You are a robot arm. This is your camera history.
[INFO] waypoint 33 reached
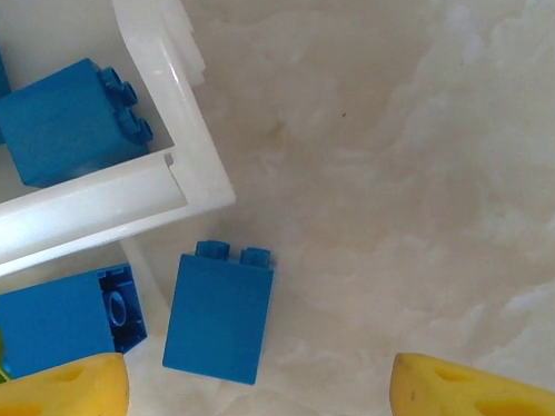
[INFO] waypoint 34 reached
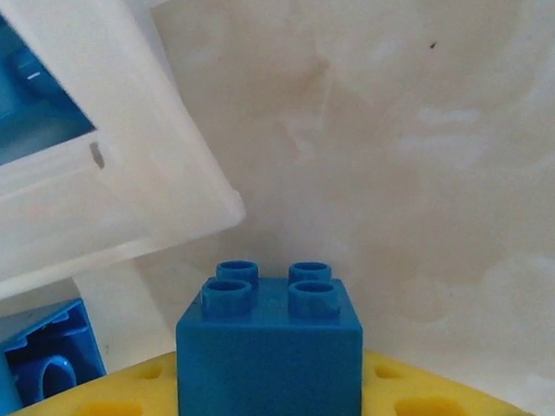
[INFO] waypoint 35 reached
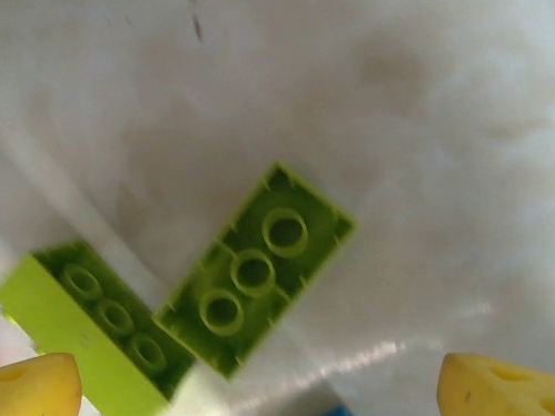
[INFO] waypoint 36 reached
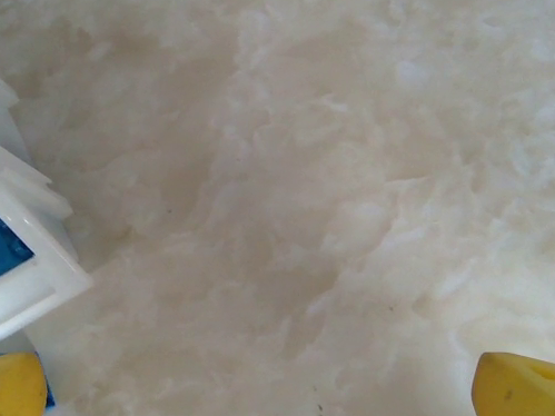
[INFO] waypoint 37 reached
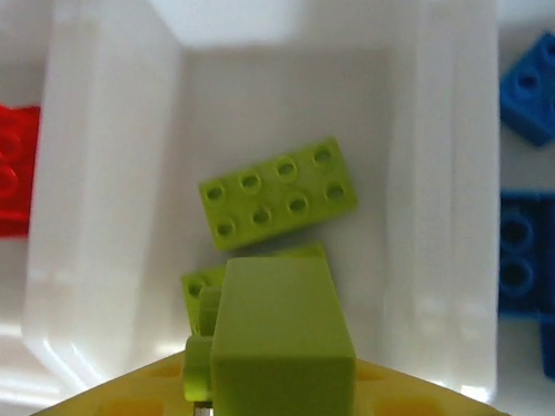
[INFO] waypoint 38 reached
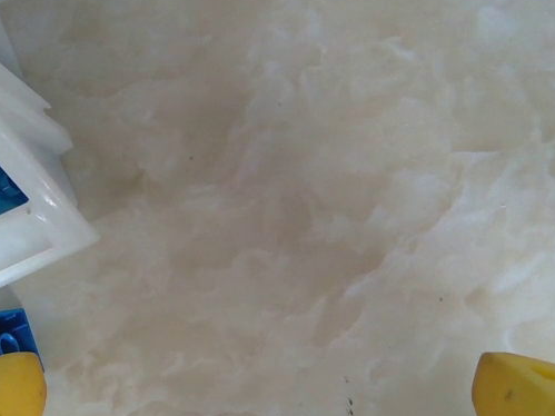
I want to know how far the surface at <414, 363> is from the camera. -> 19.6 centimeters
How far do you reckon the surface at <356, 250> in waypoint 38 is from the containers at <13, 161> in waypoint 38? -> 14.5 centimeters
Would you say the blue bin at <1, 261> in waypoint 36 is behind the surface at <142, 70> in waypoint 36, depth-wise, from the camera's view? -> nope
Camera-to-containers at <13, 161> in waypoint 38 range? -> 14.4 centimeters
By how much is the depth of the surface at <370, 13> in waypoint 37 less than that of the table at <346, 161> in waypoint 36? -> 8.0 centimeters
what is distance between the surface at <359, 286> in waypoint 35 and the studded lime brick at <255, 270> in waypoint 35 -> 3.9 centimeters
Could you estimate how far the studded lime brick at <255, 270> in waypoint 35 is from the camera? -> 13.9 centimeters
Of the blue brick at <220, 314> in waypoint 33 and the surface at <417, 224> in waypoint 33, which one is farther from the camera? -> the surface at <417, 224> in waypoint 33
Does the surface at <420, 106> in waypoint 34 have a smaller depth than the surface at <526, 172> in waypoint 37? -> yep
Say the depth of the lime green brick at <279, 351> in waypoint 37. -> 5.9 centimeters
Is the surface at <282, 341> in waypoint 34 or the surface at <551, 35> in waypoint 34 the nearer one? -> the surface at <282, 341> in waypoint 34
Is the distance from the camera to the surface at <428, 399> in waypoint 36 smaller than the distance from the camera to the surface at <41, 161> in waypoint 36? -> yep
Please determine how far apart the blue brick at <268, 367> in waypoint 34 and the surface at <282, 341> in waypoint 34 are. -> 0.5 centimeters
